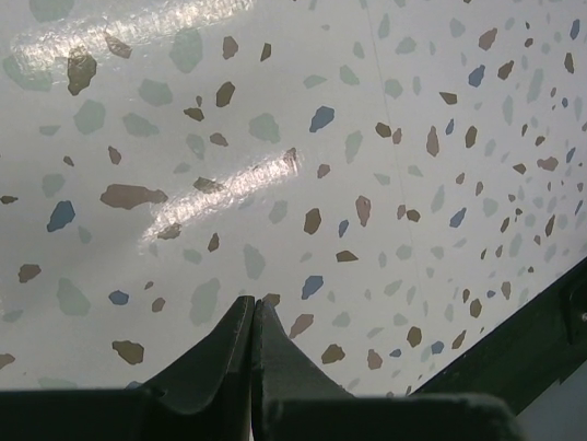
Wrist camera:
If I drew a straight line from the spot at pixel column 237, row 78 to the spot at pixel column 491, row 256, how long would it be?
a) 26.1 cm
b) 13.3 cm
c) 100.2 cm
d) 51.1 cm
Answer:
a
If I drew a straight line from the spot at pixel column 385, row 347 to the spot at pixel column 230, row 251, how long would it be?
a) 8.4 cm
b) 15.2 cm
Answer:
b
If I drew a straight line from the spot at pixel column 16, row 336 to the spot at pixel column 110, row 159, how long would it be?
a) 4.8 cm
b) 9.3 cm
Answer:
b
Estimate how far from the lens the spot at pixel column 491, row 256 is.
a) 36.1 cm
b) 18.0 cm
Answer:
a
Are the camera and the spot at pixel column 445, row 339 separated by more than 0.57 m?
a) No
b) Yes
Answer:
a
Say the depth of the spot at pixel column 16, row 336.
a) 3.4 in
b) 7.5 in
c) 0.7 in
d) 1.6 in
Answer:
b
